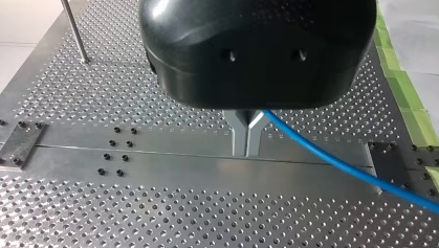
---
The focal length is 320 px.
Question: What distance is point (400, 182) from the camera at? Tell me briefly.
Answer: About 50.7 cm from the camera.

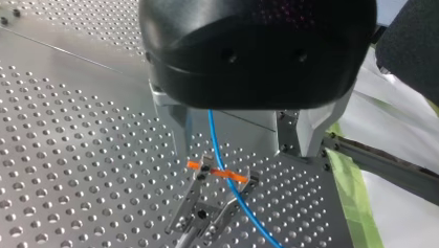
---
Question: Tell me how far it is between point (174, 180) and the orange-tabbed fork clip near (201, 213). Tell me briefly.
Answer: Estimated: 16.8 cm.

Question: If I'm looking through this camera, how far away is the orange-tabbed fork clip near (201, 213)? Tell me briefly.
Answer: 19.1 cm, roughly.

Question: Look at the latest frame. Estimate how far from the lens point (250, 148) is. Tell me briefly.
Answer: I'd estimate 44.5 cm.

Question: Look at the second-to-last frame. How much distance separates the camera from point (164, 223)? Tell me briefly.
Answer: Its depth is about 46.0 cm.

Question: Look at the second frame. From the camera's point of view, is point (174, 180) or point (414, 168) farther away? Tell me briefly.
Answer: Point (414, 168) is the more distant one.

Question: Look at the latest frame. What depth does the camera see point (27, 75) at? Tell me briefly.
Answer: Roughly 39.2 cm.

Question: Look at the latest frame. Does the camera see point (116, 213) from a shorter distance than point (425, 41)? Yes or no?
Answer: yes

